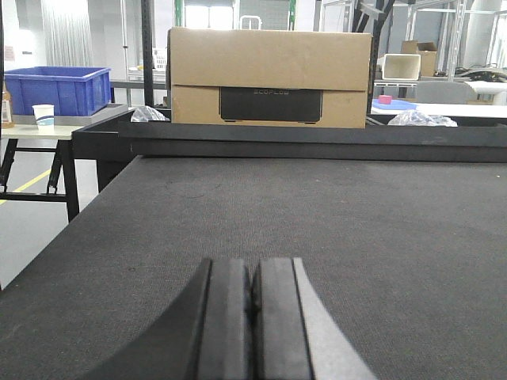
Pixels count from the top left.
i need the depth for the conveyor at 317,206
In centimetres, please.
63.0 cm.
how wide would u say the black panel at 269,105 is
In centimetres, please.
7.4 cm.
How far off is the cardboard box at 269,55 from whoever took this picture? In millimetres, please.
861 mm.
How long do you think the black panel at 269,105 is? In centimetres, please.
23.5 cm.
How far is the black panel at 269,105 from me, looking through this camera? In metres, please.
0.879 m.
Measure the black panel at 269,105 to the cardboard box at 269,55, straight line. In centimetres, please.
10.8 cm.
